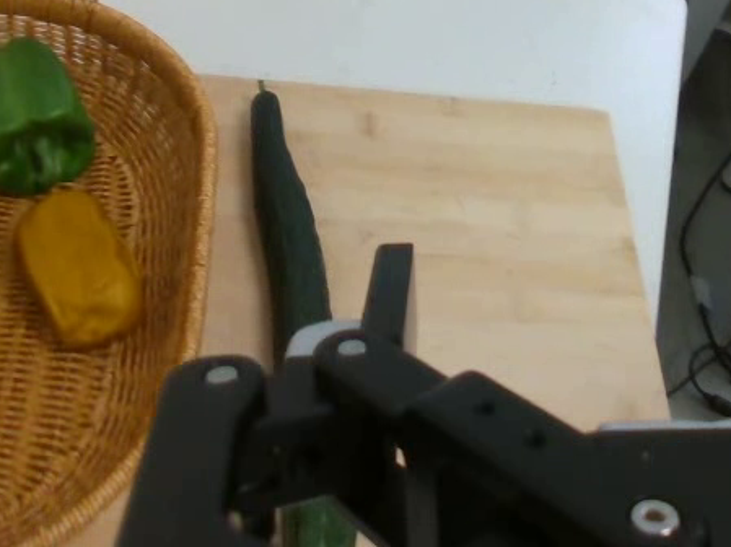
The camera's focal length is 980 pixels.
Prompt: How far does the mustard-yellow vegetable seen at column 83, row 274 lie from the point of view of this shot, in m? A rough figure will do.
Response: ~0.53 m

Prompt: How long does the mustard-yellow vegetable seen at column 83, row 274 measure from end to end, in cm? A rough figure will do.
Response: ~9 cm

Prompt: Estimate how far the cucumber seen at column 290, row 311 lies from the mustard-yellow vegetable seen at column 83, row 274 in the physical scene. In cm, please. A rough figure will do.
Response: ~11 cm

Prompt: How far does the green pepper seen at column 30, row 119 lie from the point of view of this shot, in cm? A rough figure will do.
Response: ~57 cm

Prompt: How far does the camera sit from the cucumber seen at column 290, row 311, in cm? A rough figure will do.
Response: ~57 cm

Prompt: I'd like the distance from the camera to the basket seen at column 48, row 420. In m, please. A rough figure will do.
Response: ~0.52 m

